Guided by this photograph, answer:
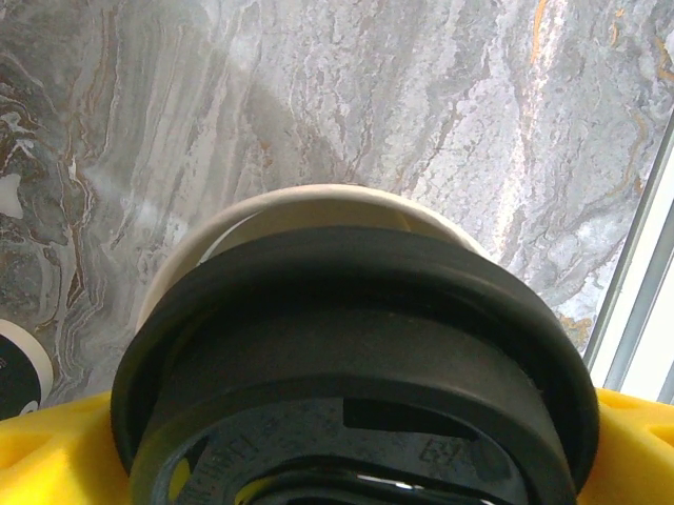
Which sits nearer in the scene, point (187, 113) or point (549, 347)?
point (549, 347)

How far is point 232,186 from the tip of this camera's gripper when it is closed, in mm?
128

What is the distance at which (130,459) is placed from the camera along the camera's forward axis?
0.079m

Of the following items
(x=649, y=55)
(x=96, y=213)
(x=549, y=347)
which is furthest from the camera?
(x=96, y=213)

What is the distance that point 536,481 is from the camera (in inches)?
2.53

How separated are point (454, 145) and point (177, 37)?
0.414ft

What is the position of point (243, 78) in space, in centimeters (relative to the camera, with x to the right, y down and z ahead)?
(-4.2, -7.5, 17.5)

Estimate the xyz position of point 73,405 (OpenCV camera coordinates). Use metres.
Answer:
(-0.054, 0.030, 0.082)

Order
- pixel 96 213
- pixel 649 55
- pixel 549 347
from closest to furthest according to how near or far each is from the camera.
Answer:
pixel 549 347 → pixel 649 55 → pixel 96 213

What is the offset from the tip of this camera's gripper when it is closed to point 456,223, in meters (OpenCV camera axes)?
(0.051, -0.049, 0.096)

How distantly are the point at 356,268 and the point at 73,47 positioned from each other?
18.3 cm

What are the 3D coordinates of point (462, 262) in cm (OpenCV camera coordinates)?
(2.0, 0.2, 6.8)

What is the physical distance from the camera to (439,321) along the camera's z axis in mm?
67

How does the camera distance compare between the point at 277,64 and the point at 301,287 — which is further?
the point at 277,64

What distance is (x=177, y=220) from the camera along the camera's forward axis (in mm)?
195

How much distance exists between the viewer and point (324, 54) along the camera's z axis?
0.171 metres

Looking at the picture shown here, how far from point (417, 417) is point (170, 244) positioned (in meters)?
0.165

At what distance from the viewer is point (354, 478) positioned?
0.077 metres

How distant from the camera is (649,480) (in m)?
0.063

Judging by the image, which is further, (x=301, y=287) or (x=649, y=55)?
(x=649, y=55)

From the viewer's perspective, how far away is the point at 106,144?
0.609ft

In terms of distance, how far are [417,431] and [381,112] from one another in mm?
140

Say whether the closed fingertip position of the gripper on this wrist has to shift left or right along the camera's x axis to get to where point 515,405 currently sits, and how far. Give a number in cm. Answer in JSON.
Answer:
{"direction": "right", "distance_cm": 2.4}

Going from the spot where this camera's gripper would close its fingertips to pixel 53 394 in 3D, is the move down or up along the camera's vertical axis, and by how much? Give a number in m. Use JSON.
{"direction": "down", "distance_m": 0.043}

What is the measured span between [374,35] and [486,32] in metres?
0.045

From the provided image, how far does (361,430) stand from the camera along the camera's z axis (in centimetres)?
7.2

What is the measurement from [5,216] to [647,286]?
311 millimetres
